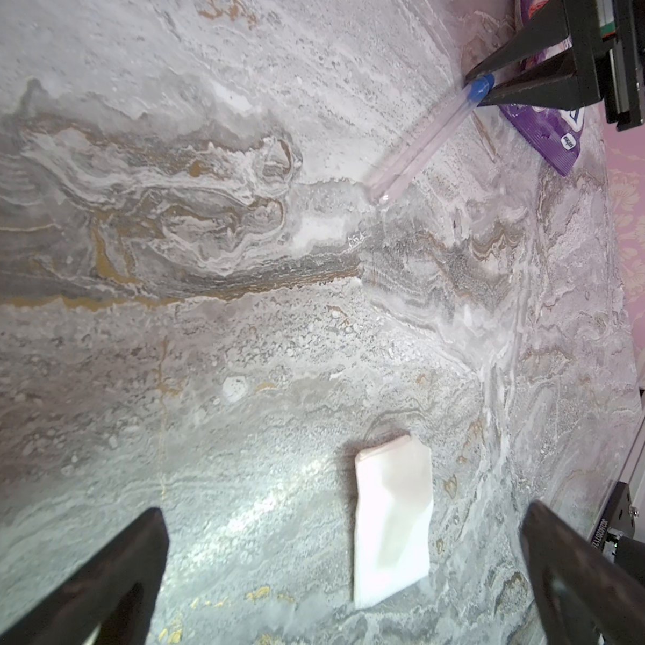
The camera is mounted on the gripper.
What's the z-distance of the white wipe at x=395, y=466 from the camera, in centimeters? 19.7 centimeters.
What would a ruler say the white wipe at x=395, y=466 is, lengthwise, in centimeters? 8.2 centimeters.
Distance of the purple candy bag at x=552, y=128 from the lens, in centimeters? 33.6 centimeters.
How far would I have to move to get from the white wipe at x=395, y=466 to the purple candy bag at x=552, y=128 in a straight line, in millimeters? 324 millimeters.
